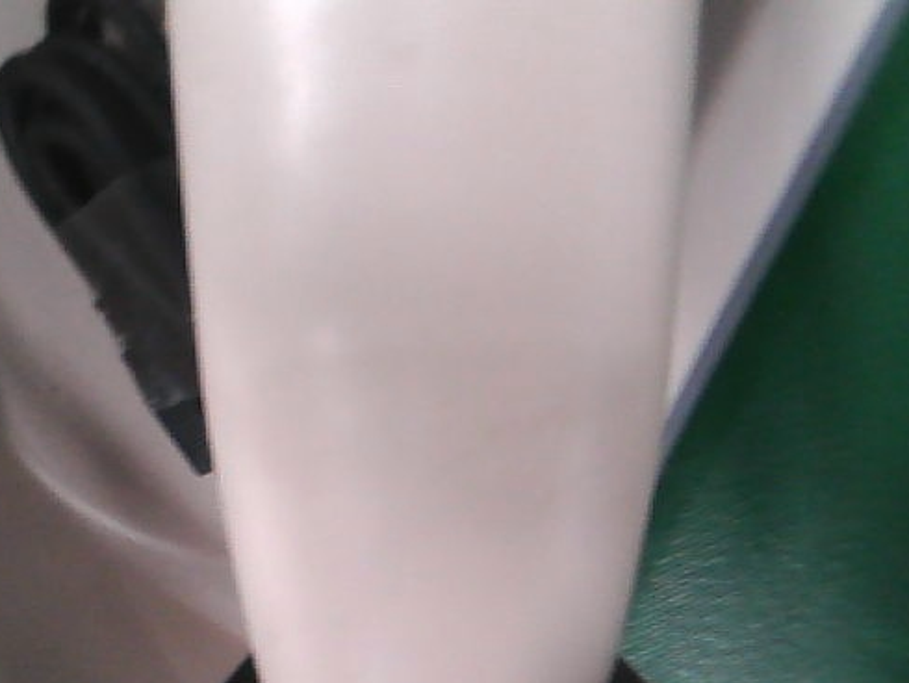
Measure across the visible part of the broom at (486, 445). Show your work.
Real span ≈ 4.0 cm
Endpoints: (212, 445), (659, 445)
Span in pixels = 659 - 212 = 447 px
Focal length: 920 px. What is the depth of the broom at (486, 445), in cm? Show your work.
Distance from the camera = focal length × real span / span in pixels = 920 × 4.0 / 447 = 8.2 cm
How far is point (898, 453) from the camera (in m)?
0.174
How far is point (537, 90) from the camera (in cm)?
7.2
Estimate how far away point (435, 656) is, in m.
0.081
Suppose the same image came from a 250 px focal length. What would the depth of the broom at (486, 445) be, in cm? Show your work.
Distance from the camera = focal length × real span / span in pixels = 250 × 4.0 / 447 = 2.2 cm
